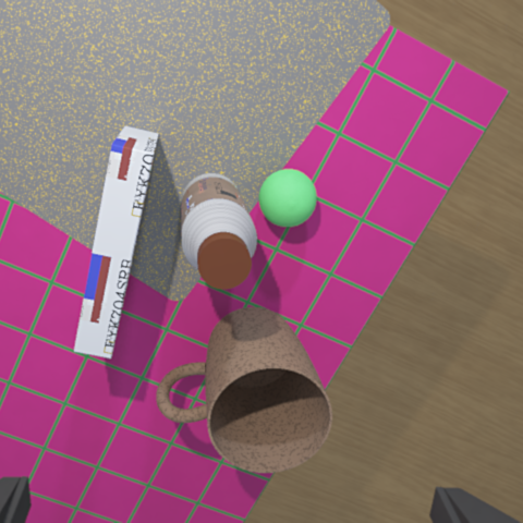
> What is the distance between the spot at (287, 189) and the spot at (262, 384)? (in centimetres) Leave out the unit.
18.2
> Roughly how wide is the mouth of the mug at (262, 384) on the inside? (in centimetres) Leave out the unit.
8.2
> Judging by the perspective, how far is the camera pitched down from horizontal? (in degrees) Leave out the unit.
69
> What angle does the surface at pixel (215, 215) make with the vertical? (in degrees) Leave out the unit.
20
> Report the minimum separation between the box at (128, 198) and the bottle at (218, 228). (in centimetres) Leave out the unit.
2.7
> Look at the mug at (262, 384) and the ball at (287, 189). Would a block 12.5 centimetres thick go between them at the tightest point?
no
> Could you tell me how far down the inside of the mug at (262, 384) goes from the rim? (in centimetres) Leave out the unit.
10.3
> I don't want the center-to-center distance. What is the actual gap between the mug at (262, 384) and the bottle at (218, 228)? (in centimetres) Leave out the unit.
6.5
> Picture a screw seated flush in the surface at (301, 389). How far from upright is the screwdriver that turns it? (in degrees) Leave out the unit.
87
